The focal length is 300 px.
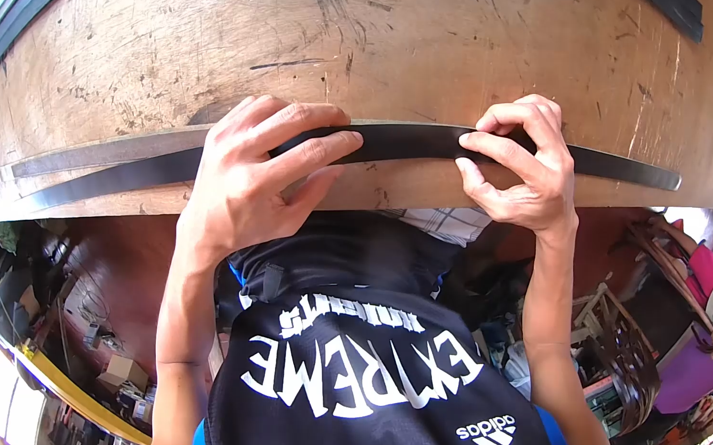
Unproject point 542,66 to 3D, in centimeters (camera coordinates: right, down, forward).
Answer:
(15.9, -13.7, 19.2)

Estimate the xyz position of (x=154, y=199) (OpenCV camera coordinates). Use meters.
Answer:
(-0.219, -0.023, 0.262)

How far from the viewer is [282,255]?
418mm

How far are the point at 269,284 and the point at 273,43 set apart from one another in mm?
279

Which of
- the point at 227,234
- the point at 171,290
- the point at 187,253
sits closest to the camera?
the point at 227,234

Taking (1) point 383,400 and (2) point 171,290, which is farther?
(2) point 171,290

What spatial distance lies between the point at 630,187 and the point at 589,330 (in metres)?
2.187

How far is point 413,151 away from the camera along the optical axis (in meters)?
0.241

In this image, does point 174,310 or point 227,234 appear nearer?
point 227,234

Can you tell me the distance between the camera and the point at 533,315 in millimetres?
321

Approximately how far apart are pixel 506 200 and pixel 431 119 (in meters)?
0.092

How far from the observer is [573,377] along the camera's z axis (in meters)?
0.249

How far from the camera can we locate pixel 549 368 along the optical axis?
0.269 m

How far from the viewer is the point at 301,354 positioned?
0.282 metres

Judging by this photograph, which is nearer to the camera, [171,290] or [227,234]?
[227,234]

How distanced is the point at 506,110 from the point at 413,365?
0.252 metres

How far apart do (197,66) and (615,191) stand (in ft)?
1.556

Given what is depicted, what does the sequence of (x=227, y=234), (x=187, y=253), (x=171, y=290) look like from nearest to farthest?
1. (x=227, y=234)
2. (x=187, y=253)
3. (x=171, y=290)

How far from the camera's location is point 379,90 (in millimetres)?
212

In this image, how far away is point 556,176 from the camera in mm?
177

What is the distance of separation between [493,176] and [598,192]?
162mm

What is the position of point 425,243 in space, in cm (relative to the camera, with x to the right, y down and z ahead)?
(10.3, 3.3, 43.3)

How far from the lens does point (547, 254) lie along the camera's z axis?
0.255m
